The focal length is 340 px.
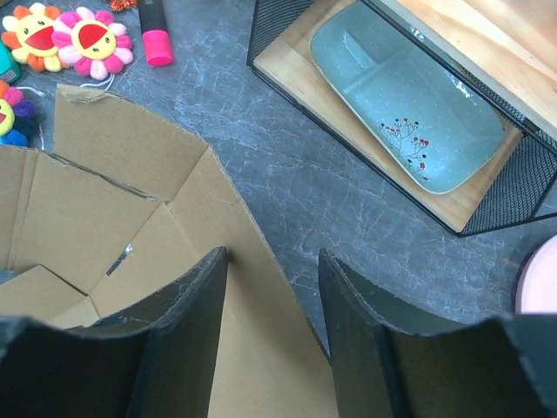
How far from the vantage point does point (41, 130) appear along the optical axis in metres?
0.328

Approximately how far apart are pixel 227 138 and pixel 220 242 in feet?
0.699

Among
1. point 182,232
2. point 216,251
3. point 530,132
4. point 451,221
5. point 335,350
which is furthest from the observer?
point 451,221

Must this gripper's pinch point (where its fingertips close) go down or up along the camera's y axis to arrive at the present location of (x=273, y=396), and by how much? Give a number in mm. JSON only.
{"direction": "down", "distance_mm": 62}

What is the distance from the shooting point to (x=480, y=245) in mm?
370

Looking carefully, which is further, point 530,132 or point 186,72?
point 186,72

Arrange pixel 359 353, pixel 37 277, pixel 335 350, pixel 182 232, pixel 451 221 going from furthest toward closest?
pixel 451 221 → pixel 37 277 → pixel 182 232 → pixel 335 350 → pixel 359 353

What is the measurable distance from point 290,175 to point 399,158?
0.111 metres

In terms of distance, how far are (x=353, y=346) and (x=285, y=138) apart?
0.299m

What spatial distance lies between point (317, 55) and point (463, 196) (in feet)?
0.703

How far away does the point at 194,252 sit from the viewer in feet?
0.583

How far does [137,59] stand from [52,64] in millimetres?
80

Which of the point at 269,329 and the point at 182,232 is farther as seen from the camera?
the point at 182,232

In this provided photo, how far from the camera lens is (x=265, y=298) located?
0.147 m

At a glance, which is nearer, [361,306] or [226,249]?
[361,306]

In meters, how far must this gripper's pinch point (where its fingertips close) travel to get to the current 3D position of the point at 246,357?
0.051

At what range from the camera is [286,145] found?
362 mm

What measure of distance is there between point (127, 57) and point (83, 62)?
4.2 cm

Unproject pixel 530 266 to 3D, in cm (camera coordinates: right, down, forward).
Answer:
(25.8, 5.8, 34.3)

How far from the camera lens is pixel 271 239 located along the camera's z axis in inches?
13.30

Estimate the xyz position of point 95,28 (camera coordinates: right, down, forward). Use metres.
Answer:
(-0.181, -0.181, 0.336)

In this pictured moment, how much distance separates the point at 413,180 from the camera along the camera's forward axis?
1.175 feet

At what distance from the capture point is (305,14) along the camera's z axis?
0.384m

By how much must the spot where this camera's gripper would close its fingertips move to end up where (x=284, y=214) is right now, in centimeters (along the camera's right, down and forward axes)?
(0.9, -1.6, 19.6)

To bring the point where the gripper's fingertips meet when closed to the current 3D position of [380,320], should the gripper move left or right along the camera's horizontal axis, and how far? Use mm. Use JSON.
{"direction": "right", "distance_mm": 25}

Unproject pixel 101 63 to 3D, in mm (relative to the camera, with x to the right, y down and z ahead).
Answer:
(-177, -148, 340)

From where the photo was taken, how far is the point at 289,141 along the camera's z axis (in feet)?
1.192
